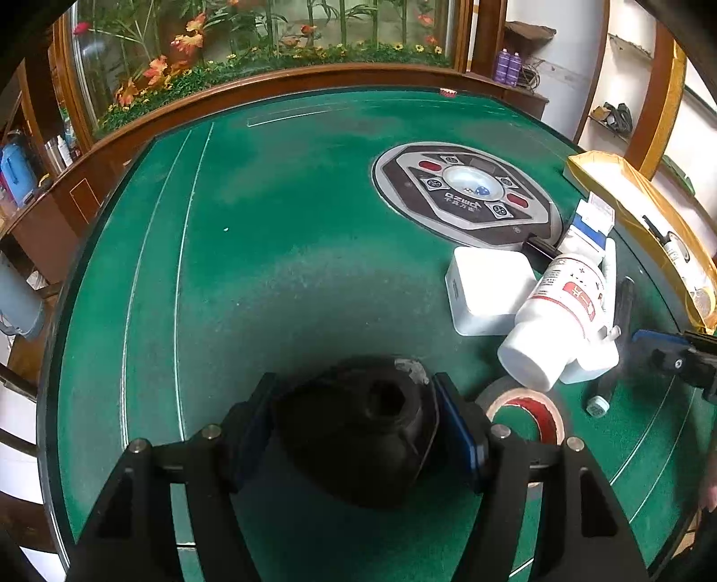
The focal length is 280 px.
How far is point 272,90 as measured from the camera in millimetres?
826

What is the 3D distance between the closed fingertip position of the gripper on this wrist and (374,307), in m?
0.040

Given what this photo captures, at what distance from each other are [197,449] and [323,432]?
0.046 meters

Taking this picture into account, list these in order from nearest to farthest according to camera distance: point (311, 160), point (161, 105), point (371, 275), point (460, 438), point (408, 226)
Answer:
point (460, 438) < point (371, 275) < point (408, 226) < point (311, 160) < point (161, 105)

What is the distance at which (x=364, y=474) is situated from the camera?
86 mm

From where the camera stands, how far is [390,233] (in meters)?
0.185

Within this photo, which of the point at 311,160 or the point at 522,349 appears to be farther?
the point at 311,160

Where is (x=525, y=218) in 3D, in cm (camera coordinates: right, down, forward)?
(14.9, -7.5, 20.2)

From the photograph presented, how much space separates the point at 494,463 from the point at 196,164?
1.235 ft

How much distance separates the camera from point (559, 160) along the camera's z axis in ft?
1.012

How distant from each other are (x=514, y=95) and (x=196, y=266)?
5.390 ft

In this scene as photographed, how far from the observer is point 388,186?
0.219 meters

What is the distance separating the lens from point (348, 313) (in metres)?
0.148

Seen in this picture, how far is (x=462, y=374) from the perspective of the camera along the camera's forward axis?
0.128 m

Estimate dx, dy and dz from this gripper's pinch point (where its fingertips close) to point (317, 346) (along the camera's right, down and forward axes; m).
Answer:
(-0.019, -0.013, 0.007)

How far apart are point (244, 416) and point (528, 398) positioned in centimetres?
12.1

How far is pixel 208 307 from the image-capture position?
0.150 meters

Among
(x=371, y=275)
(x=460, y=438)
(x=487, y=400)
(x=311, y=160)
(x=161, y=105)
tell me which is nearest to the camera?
(x=460, y=438)

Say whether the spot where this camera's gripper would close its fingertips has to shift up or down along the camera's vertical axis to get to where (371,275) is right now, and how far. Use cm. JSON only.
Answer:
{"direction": "up", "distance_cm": 5.1}

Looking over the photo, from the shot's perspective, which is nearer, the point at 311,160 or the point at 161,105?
the point at 311,160

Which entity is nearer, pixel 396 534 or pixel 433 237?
pixel 396 534

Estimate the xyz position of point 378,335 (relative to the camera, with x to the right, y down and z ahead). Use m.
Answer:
(0.011, 0.017, 0.141)

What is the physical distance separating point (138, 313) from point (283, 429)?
136 millimetres

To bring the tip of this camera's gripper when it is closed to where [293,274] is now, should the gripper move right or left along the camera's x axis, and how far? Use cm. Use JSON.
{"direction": "left", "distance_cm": 3.8}

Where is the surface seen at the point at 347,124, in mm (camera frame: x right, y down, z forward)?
(-11, -239, 313)

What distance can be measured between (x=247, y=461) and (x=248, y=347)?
7.2 cm

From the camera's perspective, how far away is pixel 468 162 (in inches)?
10.09
